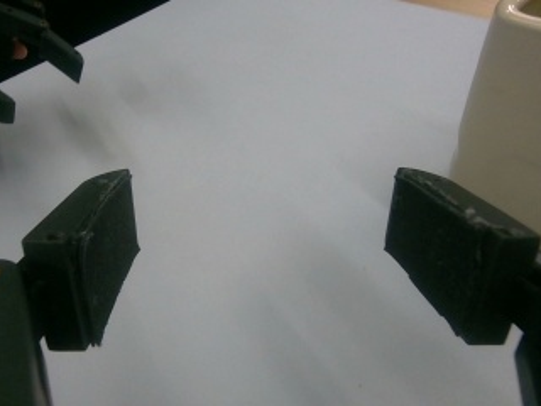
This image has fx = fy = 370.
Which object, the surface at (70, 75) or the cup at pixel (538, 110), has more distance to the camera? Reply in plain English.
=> For the surface at (70, 75) versus the cup at pixel (538, 110), the deeper object is the surface at (70, 75).
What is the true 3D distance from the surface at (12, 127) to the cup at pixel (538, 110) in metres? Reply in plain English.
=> Straight-line distance, the surface at (12, 127) to the cup at pixel (538, 110): 0.440 m.
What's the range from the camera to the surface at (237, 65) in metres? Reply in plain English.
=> The estimated depth of the surface at (237, 65) from the camera is 0.372 m.
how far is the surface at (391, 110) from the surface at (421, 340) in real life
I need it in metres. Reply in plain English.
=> distance from the surface at (421, 340) to the surface at (391, 110) is roughly 0.174 m
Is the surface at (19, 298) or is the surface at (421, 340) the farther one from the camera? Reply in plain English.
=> Checking the surface at (19, 298) against the surface at (421, 340), the farther from the camera turns out to be the surface at (421, 340).
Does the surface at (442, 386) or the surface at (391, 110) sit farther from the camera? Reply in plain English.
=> In this photo, of the surface at (442, 386) and the surface at (391, 110), the more distant one is the surface at (391, 110).
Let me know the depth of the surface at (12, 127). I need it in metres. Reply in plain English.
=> The camera is separated from the surface at (12, 127) by 0.369 m.
